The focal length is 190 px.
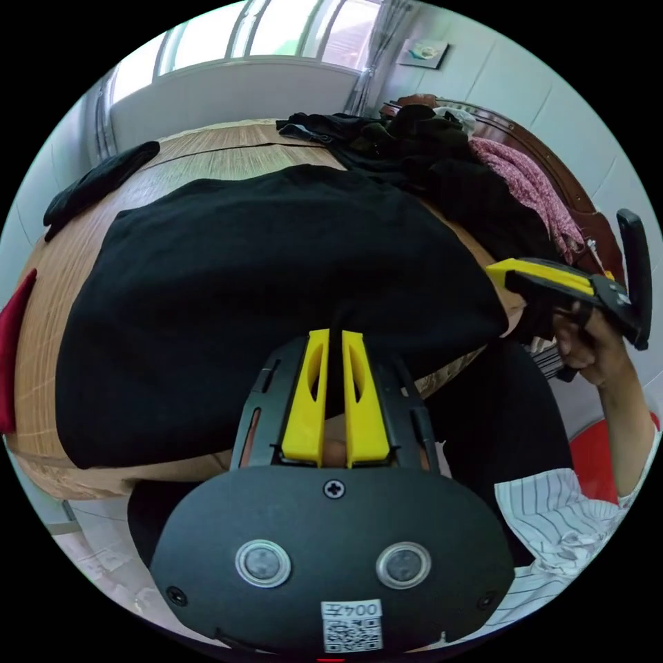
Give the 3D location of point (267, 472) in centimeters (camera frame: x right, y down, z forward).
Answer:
(-2.1, 4.1, 4.9)

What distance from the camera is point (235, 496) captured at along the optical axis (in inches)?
1.63

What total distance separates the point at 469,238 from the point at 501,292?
270mm

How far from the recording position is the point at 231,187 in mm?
283

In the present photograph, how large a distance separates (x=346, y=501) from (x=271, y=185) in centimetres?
45.1

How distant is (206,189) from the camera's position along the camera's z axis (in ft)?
0.895

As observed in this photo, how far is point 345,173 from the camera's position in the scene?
36.9 centimetres

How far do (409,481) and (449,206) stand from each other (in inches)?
28.33

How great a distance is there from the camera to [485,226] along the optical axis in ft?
1.567

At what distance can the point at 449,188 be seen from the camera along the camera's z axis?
17.09 inches

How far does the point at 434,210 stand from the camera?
0.506m

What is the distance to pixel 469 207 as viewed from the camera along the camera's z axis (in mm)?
463

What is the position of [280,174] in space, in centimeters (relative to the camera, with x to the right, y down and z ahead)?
(-12.3, -35.3, 32.0)

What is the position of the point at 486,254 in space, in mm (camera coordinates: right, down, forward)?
(474, -266, 472)

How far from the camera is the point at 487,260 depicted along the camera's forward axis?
452 millimetres

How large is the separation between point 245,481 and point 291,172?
49.9 centimetres

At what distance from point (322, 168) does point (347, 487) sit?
1.789 feet
